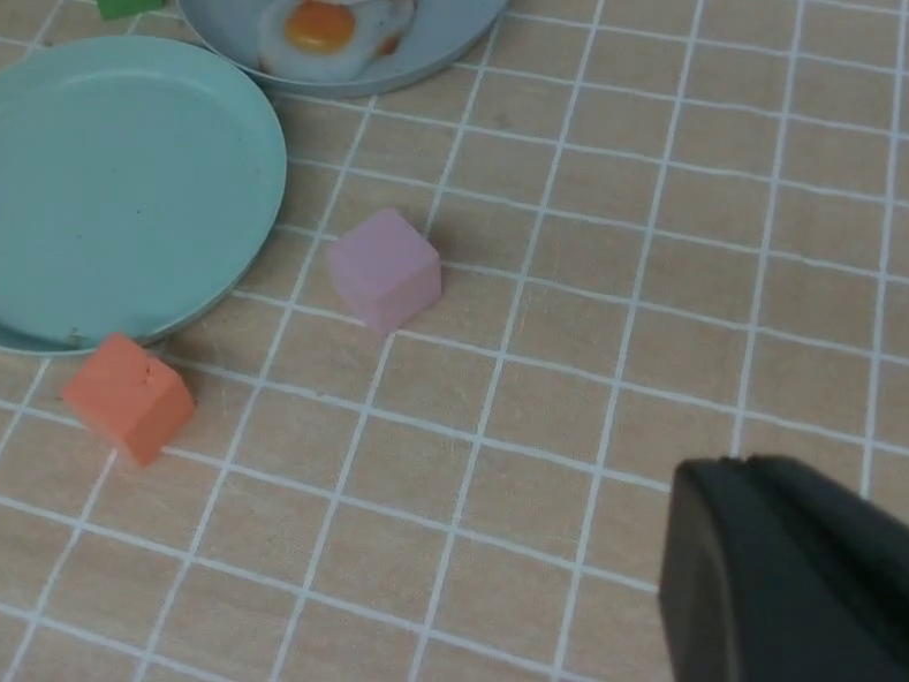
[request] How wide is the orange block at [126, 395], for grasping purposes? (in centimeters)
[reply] 4.9
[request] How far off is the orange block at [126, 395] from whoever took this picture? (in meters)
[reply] 0.432
